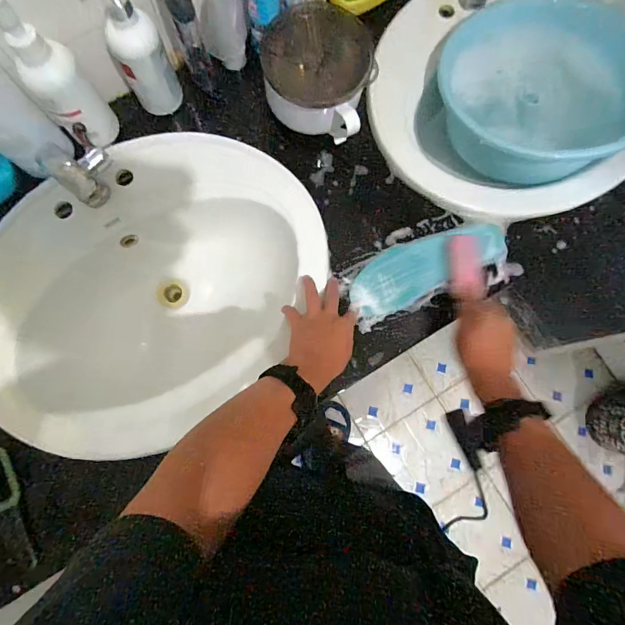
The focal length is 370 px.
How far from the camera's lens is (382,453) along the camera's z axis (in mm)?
1313

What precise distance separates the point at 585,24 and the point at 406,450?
1.182 meters

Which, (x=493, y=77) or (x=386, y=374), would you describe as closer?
(x=493, y=77)

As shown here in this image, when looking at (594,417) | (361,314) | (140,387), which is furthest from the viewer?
(594,417)

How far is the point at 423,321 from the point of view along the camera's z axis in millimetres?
580

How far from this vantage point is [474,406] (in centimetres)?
46.2

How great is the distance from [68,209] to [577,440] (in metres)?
1.604

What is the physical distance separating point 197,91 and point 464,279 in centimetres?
52.2

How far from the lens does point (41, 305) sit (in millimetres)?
550

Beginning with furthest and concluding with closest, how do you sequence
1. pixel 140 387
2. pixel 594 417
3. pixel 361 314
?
pixel 594 417
pixel 140 387
pixel 361 314

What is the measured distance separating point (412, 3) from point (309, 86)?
0.859 feet

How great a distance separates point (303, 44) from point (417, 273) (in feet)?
1.214

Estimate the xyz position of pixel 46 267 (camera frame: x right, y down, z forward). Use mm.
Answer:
(-403, -67, 554)

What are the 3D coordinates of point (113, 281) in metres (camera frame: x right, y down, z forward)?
(-0.336, -0.052, 0.622)

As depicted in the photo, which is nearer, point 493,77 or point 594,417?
point 493,77

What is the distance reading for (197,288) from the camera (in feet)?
2.239

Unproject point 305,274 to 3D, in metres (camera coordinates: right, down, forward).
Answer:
(-0.011, -0.058, 0.569)

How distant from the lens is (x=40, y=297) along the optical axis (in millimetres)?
549

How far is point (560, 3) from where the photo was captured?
0.618 m

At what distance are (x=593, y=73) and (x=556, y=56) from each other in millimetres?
65

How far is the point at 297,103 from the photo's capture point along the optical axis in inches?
22.18

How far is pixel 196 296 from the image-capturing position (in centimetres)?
68.8
